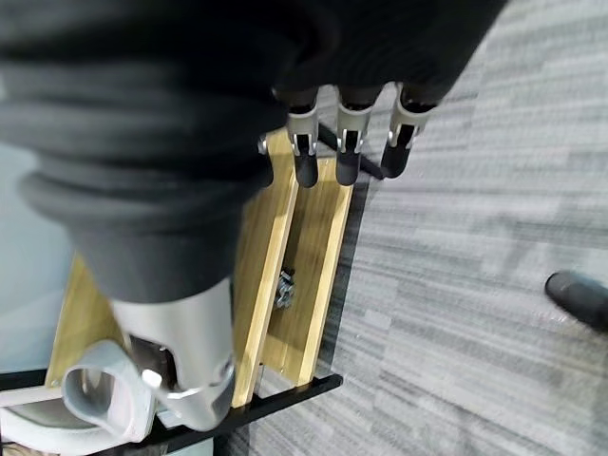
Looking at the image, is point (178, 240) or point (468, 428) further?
point (468, 428)

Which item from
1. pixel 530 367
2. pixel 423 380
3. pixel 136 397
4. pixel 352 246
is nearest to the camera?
pixel 136 397

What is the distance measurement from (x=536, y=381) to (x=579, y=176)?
34.4 centimetres

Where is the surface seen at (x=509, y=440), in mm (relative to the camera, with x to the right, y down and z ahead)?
(368, 333, 498)

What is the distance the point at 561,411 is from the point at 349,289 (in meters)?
0.419

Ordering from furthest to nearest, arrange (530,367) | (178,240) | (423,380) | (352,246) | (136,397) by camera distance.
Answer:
(352,246)
(423,380)
(530,367)
(136,397)
(178,240)

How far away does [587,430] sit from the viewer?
0.436 meters

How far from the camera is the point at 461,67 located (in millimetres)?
72

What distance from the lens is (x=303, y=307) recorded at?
68.4 centimetres

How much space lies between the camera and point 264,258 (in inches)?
21.08

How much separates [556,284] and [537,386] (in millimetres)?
169

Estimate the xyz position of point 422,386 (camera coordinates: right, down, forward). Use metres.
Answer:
(0.262, 0.287, 0.597)

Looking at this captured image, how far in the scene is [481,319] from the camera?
21.68 inches

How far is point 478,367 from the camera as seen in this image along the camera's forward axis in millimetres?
543

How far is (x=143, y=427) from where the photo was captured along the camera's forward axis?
0.365 m

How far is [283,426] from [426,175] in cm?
73.5

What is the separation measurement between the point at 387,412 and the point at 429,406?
0.307 ft

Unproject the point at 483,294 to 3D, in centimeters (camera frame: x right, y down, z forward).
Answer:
(35.5, 9.5, 55.4)

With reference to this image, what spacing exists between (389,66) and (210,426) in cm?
11.3

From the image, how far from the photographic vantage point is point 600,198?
46.4cm

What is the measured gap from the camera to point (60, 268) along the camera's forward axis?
0.460m

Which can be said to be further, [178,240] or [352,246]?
[352,246]

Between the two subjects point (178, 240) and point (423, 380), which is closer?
point (178, 240)
